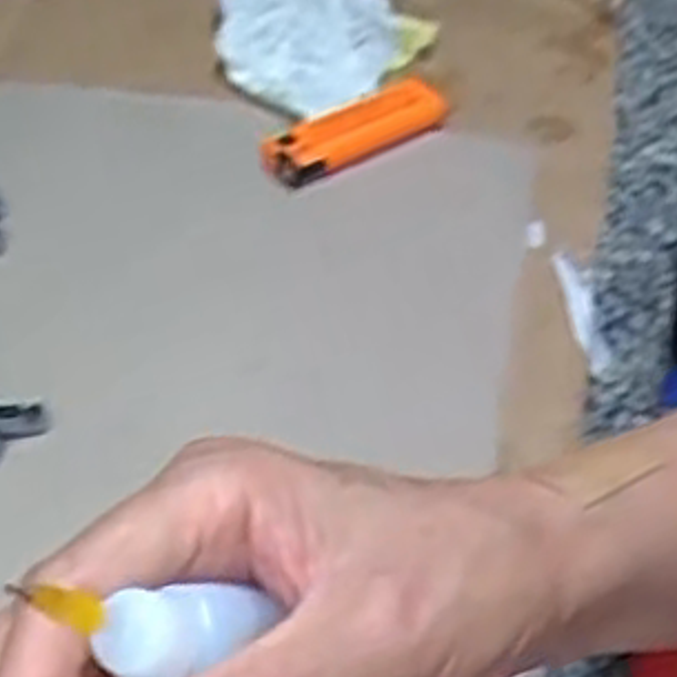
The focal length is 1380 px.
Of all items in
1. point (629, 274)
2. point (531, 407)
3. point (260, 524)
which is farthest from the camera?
point (629, 274)

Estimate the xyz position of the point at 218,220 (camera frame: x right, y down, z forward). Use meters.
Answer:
(-0.047, -0.045, 0.549)

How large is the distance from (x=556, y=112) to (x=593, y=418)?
0.17 meters

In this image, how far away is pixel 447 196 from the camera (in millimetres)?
570

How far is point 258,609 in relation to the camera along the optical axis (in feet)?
0.88

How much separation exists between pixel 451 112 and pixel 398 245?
6.6cm

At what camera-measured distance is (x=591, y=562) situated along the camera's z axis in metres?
0.31

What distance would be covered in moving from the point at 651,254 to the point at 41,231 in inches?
9.41

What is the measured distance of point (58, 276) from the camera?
20.60 inches

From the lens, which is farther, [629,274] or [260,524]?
[629,274]

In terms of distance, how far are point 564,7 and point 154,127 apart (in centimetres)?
21.6

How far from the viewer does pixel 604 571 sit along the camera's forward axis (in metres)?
0.31

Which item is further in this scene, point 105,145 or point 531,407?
point 105,145

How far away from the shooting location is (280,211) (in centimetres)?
54.9

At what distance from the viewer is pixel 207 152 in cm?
55.9

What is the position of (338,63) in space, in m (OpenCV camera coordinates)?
(0.000, -0.118, 0.611)

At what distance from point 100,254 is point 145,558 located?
0.29 metres

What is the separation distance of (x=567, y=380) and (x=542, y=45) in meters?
0.20

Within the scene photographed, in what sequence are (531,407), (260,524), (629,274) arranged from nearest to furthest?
(260,524) → (531,407) → (629,274)

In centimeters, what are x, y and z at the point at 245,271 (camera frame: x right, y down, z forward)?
(-3.6, -2.6, 54.6)

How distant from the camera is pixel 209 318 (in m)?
0.54

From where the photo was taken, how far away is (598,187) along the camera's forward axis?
22.90 inches
